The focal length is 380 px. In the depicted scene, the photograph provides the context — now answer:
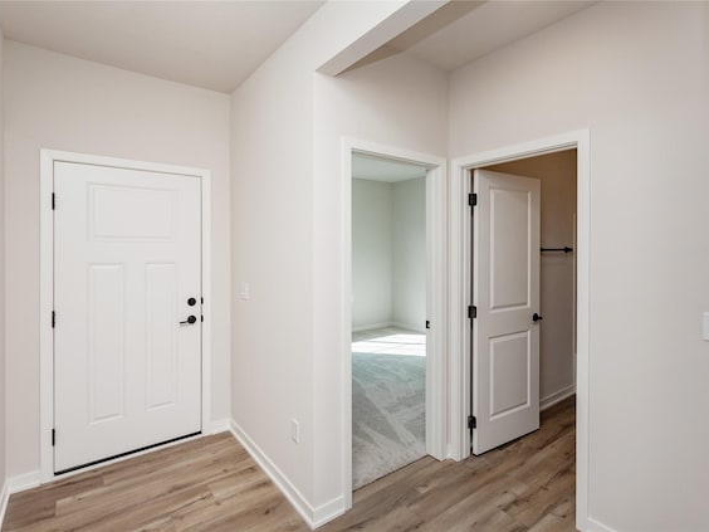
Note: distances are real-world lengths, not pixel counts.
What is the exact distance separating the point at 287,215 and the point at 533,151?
152 centimetres

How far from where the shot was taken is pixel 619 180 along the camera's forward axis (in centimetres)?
187

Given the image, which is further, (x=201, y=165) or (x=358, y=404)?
(x=358, y=404)

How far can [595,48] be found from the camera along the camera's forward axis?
1.96 meters

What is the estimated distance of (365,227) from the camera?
7148 mm

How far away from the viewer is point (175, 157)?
2911 millimetres

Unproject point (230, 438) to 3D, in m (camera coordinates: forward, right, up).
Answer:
(3.02, -0.99, -1.38)

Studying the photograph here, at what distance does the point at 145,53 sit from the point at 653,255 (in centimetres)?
316

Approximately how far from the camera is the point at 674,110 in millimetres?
1688

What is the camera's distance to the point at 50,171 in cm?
245

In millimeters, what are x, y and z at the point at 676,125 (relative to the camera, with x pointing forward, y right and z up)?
(1681, 1440, 629)

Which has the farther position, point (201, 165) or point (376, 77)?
point (201, 165)

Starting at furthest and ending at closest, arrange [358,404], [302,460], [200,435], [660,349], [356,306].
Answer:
[356,306], [358,404], [200,435], [302,460], [660,349]

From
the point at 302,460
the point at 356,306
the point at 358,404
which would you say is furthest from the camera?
the point at 356,306

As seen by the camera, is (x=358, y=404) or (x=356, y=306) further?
(x=356, y=306)

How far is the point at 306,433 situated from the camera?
2.14 metres

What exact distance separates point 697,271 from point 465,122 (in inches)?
62.1

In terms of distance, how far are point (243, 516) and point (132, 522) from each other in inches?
23.6

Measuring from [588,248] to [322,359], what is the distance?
1547mm

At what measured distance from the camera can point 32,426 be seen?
2.40 m

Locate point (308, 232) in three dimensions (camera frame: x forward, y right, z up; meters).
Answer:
(2.11, -0.26, 0.19)

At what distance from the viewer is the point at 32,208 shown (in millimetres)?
2403

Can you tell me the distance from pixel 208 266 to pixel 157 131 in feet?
3.52
